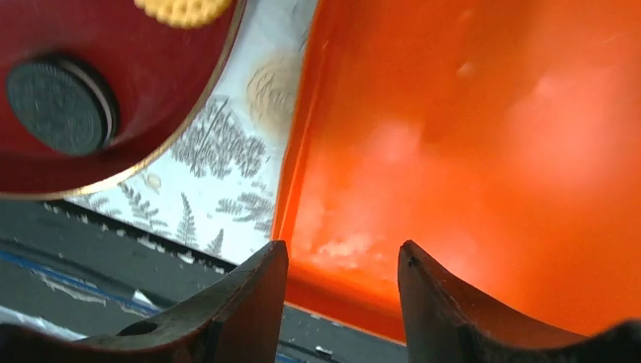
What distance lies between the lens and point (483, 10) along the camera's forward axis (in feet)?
0.48

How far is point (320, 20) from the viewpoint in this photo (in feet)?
0.53

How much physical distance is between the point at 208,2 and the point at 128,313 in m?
0.22

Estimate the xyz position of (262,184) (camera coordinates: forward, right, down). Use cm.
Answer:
(21.1, -2.8, 0.2)

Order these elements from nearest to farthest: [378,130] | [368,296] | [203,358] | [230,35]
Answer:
[203,358] → [230,35] → [378,130] → [368,296]

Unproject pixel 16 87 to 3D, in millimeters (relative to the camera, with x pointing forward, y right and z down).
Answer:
(194, -133, -41)

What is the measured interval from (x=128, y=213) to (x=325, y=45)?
0.15 metres

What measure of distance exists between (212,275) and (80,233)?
0.273 feet

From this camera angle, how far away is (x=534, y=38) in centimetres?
14.7

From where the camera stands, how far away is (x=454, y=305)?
0.08 m

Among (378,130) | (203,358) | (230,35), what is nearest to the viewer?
(203,358)

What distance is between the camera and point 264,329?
4.28 inches

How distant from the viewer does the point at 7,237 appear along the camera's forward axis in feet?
0.92

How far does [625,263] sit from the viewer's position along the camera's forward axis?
0.601ft

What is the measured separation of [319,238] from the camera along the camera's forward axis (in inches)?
8.60

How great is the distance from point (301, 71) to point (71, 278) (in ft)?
0.72

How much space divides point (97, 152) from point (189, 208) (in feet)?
0.17

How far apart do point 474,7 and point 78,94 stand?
0.538ft

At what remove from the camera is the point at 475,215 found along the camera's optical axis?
0.621ft

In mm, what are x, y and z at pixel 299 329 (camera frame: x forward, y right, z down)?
(263, -13, 92)

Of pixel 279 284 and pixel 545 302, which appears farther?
pixel 545 302

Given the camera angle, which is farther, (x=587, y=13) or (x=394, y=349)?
(x=394, y=349)

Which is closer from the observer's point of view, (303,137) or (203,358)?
(203,358)
